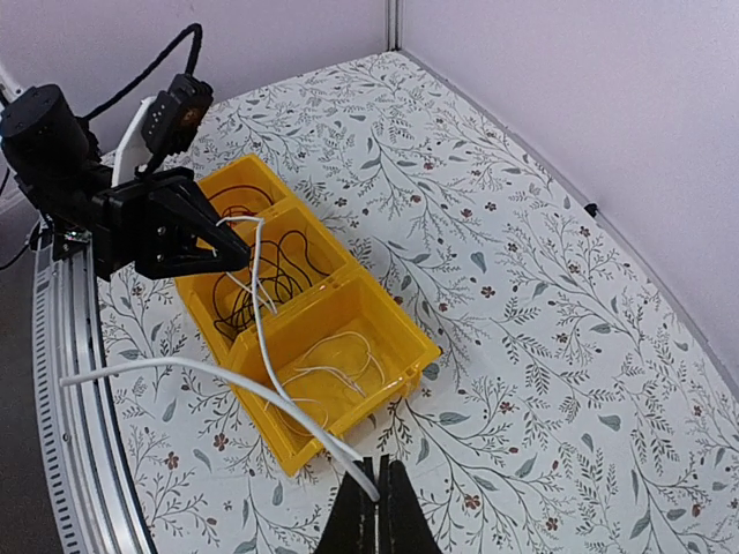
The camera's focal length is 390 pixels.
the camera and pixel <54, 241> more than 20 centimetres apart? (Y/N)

Y.

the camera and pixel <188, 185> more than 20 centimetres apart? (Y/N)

Y.

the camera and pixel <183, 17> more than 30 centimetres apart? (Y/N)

Y.

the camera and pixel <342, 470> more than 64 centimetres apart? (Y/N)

N.

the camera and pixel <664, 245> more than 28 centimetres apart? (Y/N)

Y.

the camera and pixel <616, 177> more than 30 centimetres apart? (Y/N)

Y.

